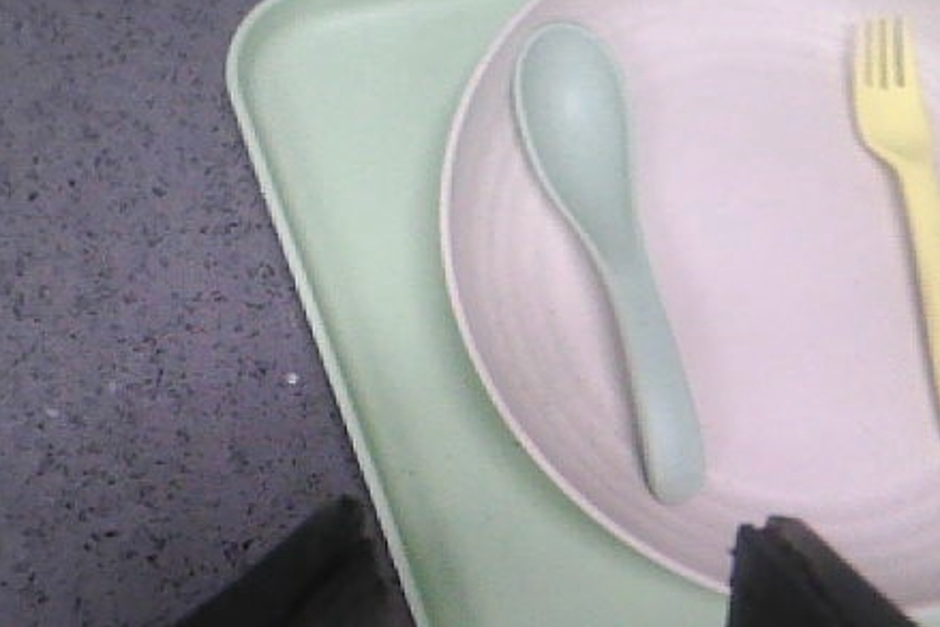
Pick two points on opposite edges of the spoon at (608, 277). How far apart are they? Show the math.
Real span ≈ 14.7 cm
Edge pixels: (552, 25), (658, 497)
Apparent span = sqrt((658 - 552)^2 + (497 - 25)^2) = 484 px
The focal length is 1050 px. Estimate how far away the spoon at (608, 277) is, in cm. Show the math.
Distance from the camera = focal length * real span / apparent span = 1050 * 14.7 / 484 = 31.9 cm
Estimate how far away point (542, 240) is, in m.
0.321
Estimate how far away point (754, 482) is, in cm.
30.7
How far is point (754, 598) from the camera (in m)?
0.112
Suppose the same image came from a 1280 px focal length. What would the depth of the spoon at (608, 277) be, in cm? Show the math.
Distance from the camera = focal length * real span / apparent span = 1280 * 14.7 / 484 = 38.9 cm
